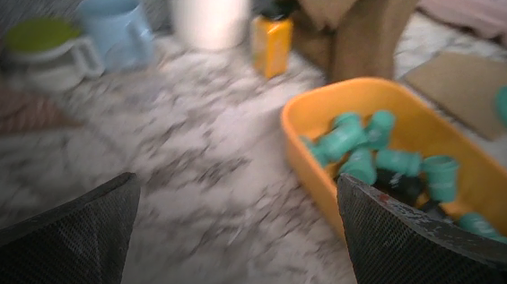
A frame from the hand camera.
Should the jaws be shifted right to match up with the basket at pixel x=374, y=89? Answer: yes
